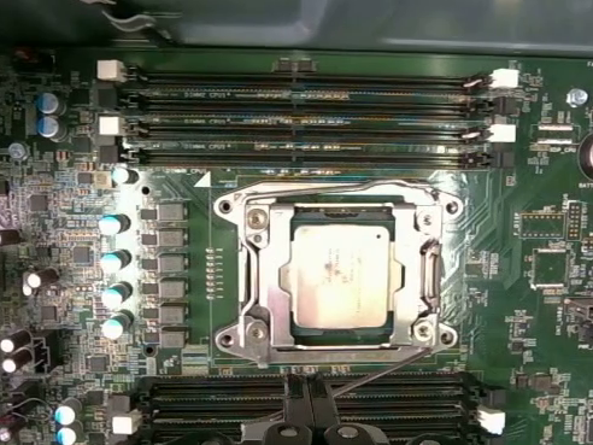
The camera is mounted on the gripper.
Is the spot at [401, 11] in excess of 9 centimeters from the lens? Write 1 for yes and 0 for no. Answer: 1
distance the spot at [80, 351] and the socket at [335, 280] Answer: 11.2 centimeters
If you measured straight from the spot at [247, 341] to the spot at [440, 208] with a ruler, what would you get? Answer: 9.8 centimeters
